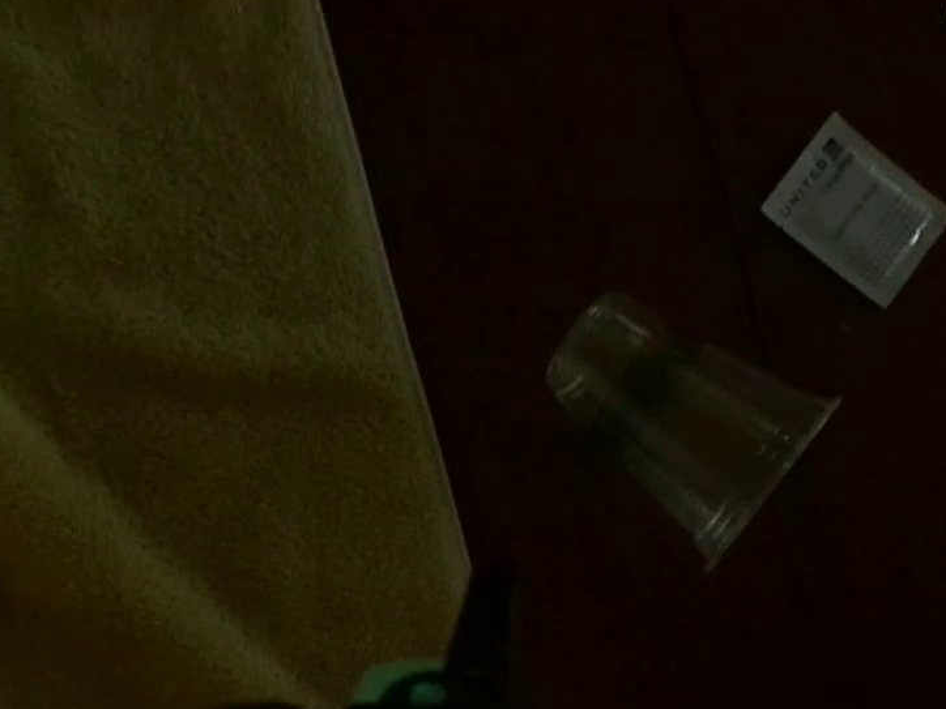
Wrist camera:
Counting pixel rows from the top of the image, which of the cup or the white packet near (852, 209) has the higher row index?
the cup
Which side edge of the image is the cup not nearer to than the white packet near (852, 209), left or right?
right
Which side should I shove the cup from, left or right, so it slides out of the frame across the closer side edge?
left
